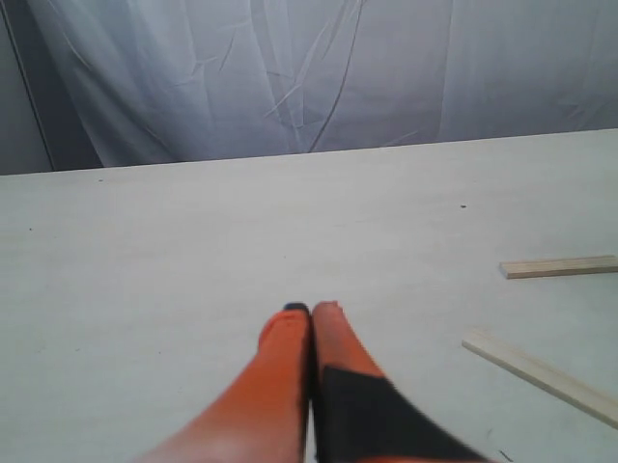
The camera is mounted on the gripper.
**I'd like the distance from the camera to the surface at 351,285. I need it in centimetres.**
42.8 cm

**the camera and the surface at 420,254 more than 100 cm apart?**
no

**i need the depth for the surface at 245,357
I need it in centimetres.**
35.6 cm

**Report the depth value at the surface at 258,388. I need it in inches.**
3.1 in

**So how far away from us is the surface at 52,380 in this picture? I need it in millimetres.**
341 mm

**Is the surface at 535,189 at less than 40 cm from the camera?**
no

